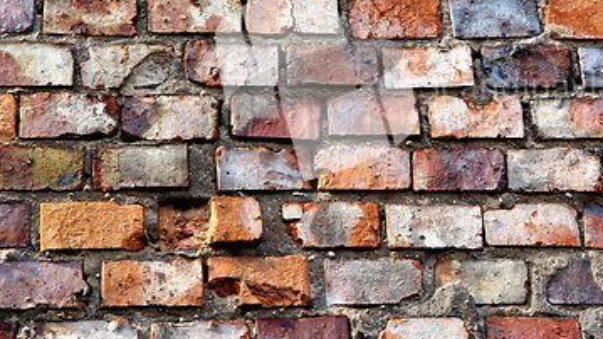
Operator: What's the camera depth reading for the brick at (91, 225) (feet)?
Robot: About 5.4 feet
